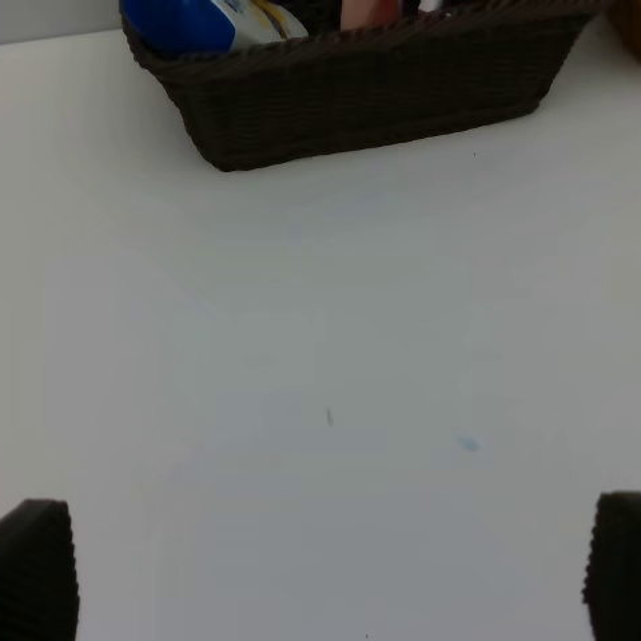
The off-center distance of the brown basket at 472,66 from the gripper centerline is 9.8 cm right.
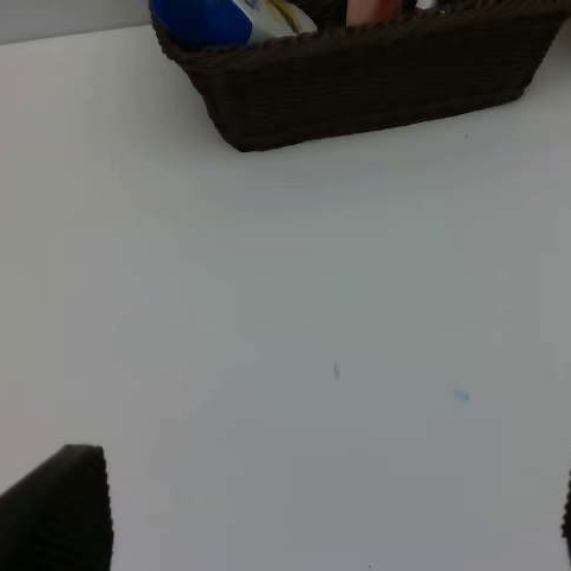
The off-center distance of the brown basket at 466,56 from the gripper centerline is 10.1 cm right.
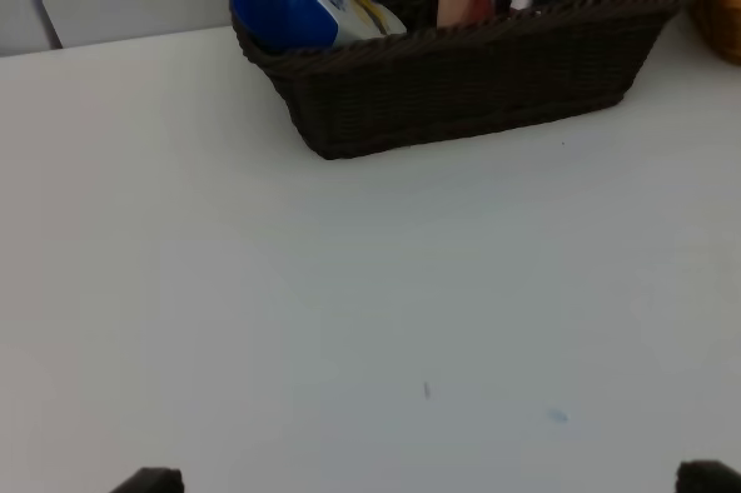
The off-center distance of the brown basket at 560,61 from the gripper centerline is 9.8 cm right.
